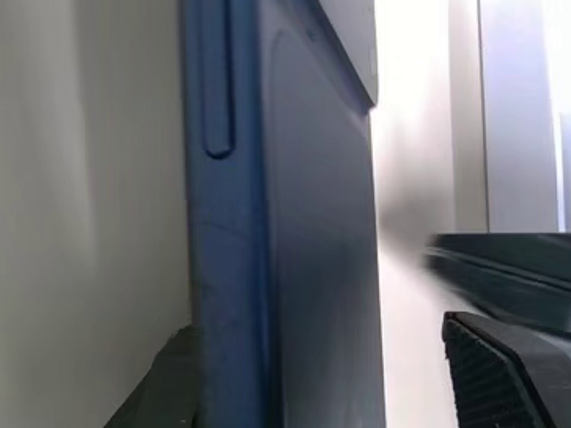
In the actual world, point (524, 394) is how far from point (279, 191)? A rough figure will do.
The straight-line distance between point (524, 394) and point (279, 191) is 4 cm.
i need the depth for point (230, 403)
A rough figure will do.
Along the camera's viewing axis, point (230, 403) is 6 cm out.
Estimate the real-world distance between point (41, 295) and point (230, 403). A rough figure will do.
From point (41, 295) to point (230, 403) it is 3 cm.
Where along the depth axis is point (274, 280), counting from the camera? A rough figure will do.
From where the picture was taken, point (274, 280) is about 7 cm away.
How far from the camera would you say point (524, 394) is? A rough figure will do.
The distance between the camera and point (524, 394) comes out to 7 cm.
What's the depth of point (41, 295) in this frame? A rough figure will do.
In this image, the depth of point (41, 295) is roughly 8 cm.
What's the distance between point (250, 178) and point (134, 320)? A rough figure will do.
The direct distance between point (250, 178) and point (134, 320) works out to 3 cm.
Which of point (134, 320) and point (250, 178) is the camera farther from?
Comparing how far point (134, 320) and point (250, 178) are from the camera, the farther is point (134, 320).
